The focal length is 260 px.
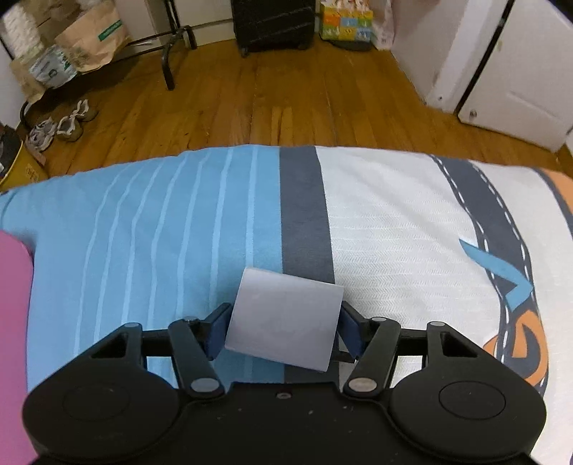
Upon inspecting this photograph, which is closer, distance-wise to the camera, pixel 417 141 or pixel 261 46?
pixel 417 141

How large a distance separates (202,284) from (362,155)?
16.1 centimetres

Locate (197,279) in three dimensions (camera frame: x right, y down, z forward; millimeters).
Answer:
(-55, 20, 166)

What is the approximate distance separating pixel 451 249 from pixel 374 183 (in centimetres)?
7.6

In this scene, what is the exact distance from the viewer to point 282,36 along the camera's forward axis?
2.989 ft

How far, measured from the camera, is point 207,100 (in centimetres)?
86.1

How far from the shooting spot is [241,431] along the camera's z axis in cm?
4.3

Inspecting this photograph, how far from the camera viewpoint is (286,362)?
4.43 inches

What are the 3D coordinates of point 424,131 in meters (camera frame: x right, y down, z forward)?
(0.518, -0.430, 0.806)

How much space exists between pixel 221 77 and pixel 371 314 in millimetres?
1117

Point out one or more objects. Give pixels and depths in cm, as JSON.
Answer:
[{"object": "bedcover", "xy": [178, 231], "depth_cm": 18.0}, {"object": "white cube-shaped block", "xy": [287, 319], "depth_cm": 11.8}]

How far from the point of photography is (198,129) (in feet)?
2.627

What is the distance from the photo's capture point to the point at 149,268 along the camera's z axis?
170 millimetres

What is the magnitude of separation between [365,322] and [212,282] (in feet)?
0.333

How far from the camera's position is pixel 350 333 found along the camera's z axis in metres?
0.106

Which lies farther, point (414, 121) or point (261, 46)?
point (261, 46)

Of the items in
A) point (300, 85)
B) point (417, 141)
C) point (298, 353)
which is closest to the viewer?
point (298, 353)

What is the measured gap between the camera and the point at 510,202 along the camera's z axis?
0.584ft
